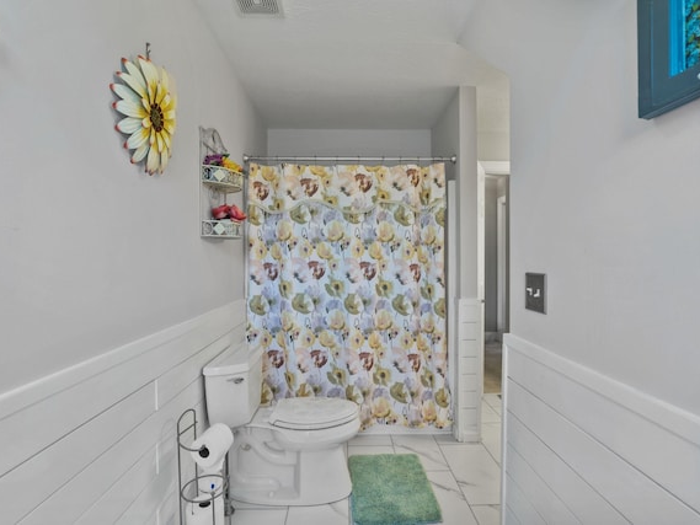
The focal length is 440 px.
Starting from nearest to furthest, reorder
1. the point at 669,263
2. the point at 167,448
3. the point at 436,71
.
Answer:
the point at 669,263, the point at 167,448, the point at 436,71

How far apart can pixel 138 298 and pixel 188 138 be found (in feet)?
2.46

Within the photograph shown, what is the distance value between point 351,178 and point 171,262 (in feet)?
4.85

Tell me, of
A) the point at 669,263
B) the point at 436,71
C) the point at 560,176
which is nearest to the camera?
the point at 669,263

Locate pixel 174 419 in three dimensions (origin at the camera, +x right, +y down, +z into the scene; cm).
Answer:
(-65, 58, 163)

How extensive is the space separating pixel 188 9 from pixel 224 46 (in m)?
0.49

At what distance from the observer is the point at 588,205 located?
1.08 m

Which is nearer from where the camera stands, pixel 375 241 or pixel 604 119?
pixel 604 119

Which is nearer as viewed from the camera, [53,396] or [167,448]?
[53,396]

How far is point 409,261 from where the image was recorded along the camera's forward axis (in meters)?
2.90

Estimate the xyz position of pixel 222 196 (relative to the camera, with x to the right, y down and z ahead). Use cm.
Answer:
(-68, -35, 235)

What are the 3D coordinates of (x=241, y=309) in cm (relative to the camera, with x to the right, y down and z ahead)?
(-67, 29, 273)

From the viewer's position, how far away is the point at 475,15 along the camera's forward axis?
1.95 meters

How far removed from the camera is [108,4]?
1.19 metres

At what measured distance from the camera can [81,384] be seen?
1055 millimetres

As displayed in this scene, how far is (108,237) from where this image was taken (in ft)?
3.93

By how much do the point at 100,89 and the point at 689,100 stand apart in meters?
1.29

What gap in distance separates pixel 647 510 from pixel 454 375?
218cm

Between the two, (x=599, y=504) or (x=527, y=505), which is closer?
(x=599, y=504)

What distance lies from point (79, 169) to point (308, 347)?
2011 mm

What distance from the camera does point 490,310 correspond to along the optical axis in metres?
6.18

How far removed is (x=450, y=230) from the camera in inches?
119

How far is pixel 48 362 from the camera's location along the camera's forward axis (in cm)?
95
